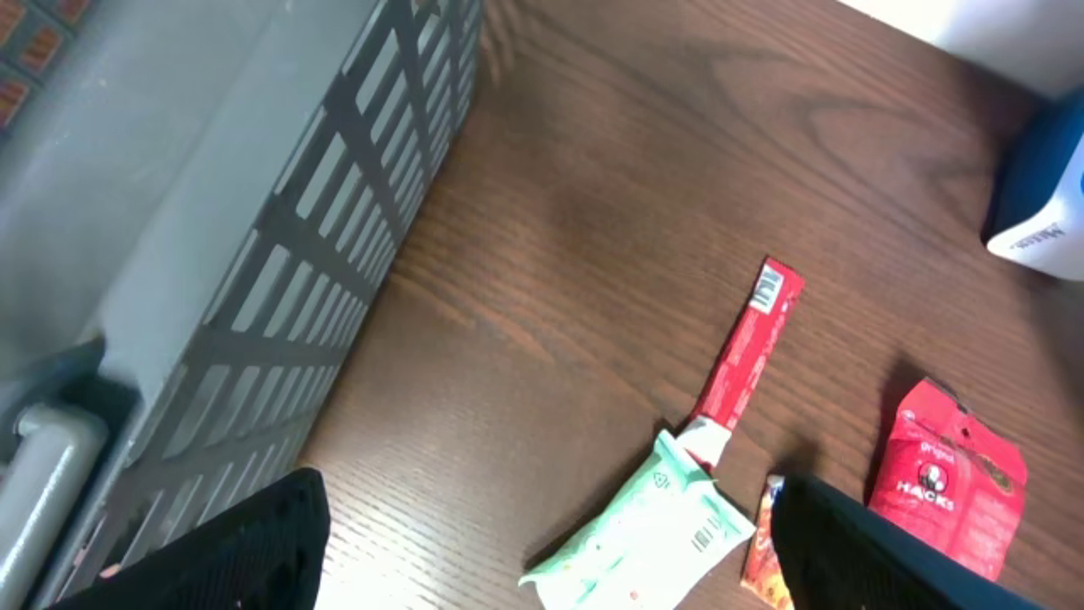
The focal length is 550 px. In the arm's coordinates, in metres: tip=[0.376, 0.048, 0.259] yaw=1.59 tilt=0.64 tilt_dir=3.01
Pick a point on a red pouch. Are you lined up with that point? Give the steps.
Red pouch: at (954, 471)
Where the gripper would land if it went straight down: (498, 428)
Error right in the picture ≈ 0.281 m
Error up in the picture ≈ -0.024 m
Picture right, in the arm's axes = (cos(yaw), sin(yaw)) = (cos(1.59), sin(1.59)) = (-0.019, 1.000)
Picture up, in the arm's axes = (-sin(yaw), cos(yaw)) = (-1.000, -0.019)
Move = error right · picture right + error up · picture up = 0.281 · (-0.019, 1.000) + (-0.024) · (-1.000, -0.019) = (0.019, 0.281) m
Goal = tip + move = (0.376, 0.048) + (0.019, 0.281) = (0.395, 0.329) m
Distance to move = √(0.019² + 0.281²) = 0.282 m
Lined up (within 0.02 m)? 0.282 ≥ 0.02, so no
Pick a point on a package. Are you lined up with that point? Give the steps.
Package: at (634, 560)
Where the gripper would land if it went straight down: (498, 428)
Error right in the picture ≈ 0.083 m
Error up in the picture ≈ -0.077 m
Picture right, in the arm's axes = (cos(yaw), sin(yaw)) = (cos(1.59), sin(1.59)) = (-0.019, 1.000)
Picture up, in the arm's axes = (-sin(yaw), cos(yaw)) = (-1.000, -0.019)
Move = error right · picture right + error up · picture up = 0.083 · (-0.019, 1.000) + (-0.077) · (-1.000, -0.019) = (0.075, 0.084) m
Goal = tip + move = (0.376, 0.048) + (0.075, 0.084) = (0.451, 0.132) m
Distance to move = √(0.075² + 0.084²) = 0.113 m
Lined up (within 0.02 m)? 0.113 ≥ 0.02, so no
